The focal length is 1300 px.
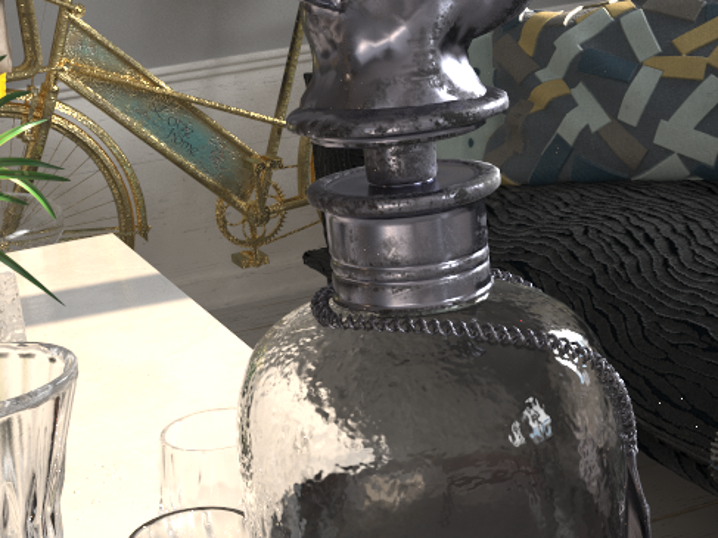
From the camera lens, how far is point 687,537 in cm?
185

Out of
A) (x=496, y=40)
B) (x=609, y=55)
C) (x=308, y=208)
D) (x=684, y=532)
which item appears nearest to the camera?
(x=684, y=532)

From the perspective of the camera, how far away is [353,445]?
44 cm

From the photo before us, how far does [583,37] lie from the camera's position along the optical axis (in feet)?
7.11

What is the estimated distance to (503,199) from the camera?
218 centimetres

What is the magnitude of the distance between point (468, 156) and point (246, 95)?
884mm

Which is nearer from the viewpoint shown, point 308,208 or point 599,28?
point 599,28

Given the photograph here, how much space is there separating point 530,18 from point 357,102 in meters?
1.85

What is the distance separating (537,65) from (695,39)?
0.26m

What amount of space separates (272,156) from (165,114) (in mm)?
251

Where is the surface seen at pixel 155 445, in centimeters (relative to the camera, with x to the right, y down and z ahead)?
(-16, 14, 99)

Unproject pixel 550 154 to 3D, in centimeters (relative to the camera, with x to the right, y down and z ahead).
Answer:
(31, -19, 218)

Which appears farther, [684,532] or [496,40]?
[496,40]

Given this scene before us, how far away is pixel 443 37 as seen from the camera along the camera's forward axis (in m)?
0.45

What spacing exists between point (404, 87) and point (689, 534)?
1539 millimetres

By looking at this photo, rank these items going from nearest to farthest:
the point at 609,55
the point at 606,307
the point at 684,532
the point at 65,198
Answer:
1. the point at 606,307
2. the point at 684,532
3. the point at 609,55
4. the point at 65,198

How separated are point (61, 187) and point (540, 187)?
1264 millimetres

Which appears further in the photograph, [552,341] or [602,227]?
[602,227]

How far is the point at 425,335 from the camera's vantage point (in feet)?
1.50

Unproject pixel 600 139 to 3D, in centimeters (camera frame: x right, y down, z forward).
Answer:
(38, -21, 212)

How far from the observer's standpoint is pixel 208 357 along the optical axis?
1188 millimetres

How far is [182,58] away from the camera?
302 centimetres

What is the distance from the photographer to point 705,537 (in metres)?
1.84
